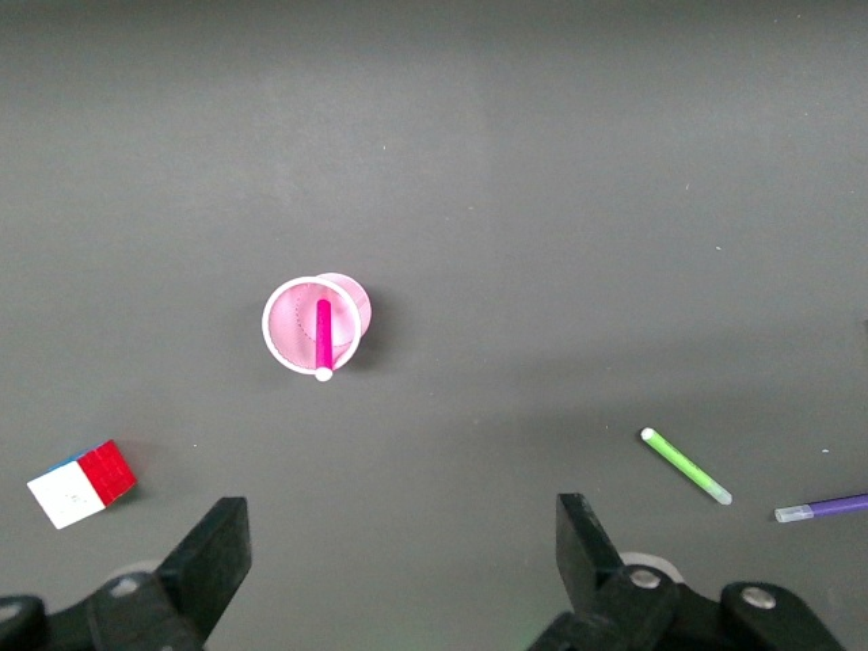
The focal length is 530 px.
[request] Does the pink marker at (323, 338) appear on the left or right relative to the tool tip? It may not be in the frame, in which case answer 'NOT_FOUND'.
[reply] Easy: left.
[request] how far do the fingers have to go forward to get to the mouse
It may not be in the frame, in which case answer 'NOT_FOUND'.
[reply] NOT_FOUND
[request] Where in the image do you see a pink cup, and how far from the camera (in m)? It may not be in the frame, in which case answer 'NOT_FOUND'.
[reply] (288, 327), 0.523 meters
